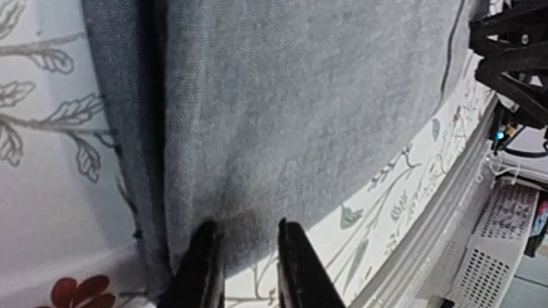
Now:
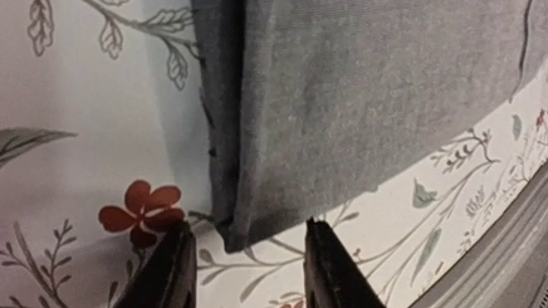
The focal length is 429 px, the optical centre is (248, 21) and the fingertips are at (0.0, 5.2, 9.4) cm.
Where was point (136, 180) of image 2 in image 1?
[60, 279]
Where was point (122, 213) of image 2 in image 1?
out of view
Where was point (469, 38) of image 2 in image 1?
[395, 78]
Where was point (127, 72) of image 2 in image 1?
[32, 177]
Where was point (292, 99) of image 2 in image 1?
[213, 174]
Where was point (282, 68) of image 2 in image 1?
[204, 152]
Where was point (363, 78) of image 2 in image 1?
[287, 141]
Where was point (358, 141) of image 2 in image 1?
[277, 192]
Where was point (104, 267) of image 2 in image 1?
out of view
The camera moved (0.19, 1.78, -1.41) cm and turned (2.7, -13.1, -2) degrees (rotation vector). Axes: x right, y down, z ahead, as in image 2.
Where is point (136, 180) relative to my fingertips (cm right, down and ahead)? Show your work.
In image 1: (60, 279)
Lens distortion: too large to triangulate
Estimated depth: about 8.5 cm
Right of the camera: about -2.4 cm
Down from the camera: about 3.4 cm
From the fingertips = (right, down, depth) - fingertips = (-2.4, 3.4, 8.5) - (0.0, 5.2, 9.4) = (-2.4, -1.8, -0.9) cm
Is that point where the fingertips would close? no
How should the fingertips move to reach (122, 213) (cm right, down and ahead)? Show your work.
In image 1: out of view, so can't triangulate
Estimated depth: about 8.4 cm
Right of the camera: about -2.7 cm
Down from the camera: about 4.2 cm
From the fingertips = (right, down, depth) - fingertips = (-2.7, 4.2, 8.4) - (0.0, 5.2, 9.4) = (-2.7, -1.0, -1.0) cm
Is that point where the fingertips would close? maybe
